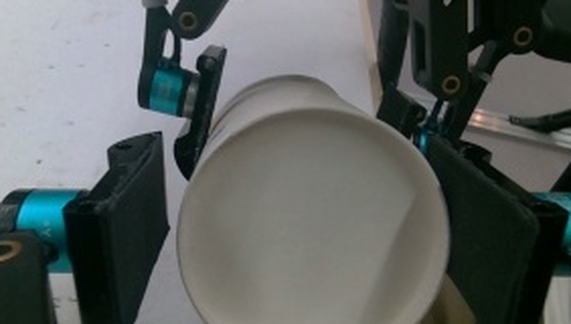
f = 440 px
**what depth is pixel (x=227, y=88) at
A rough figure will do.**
about 30 cm

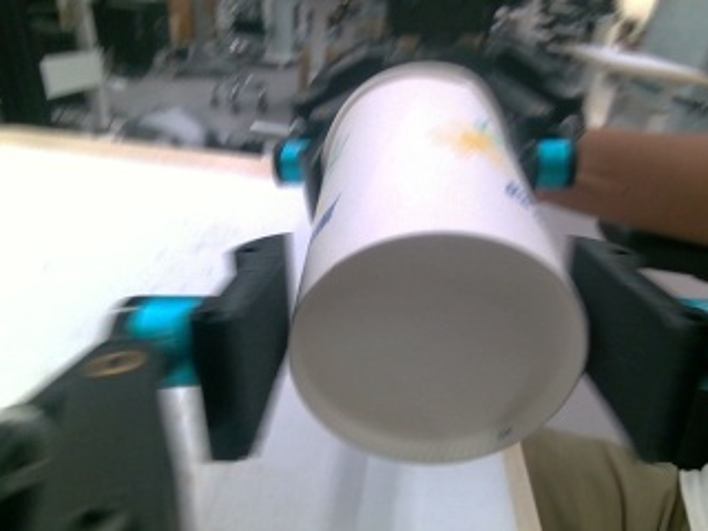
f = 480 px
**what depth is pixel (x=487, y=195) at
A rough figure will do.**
about 8 cm

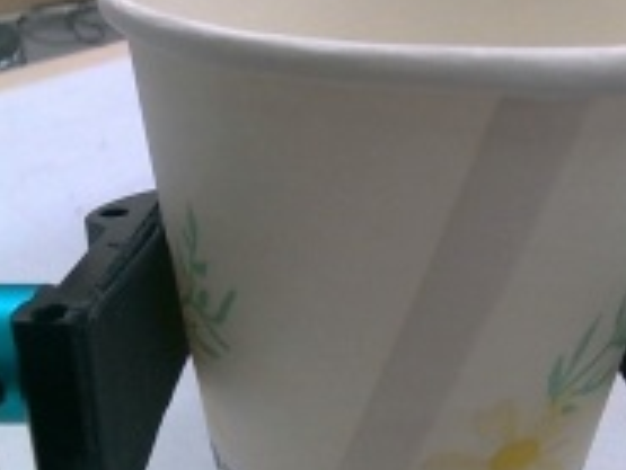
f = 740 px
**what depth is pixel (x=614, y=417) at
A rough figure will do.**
about 22 cm

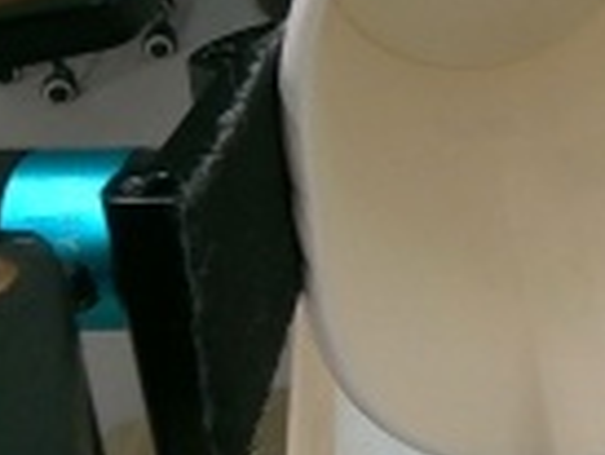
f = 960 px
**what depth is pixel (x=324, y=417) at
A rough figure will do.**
about 27 cm

